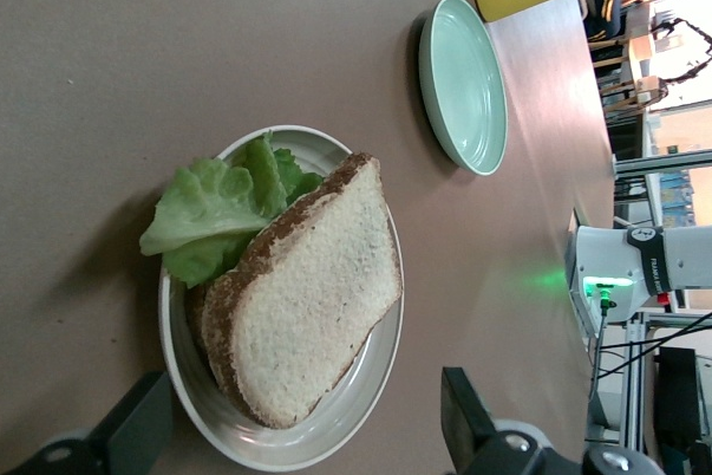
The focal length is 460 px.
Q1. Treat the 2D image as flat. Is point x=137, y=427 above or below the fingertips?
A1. below

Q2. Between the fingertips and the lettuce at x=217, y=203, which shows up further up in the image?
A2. the lettuce at x=217, y=203

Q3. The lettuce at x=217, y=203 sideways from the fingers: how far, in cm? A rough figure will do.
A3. left 5 cm

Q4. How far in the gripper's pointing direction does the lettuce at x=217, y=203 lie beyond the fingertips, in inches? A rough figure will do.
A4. around 2 in

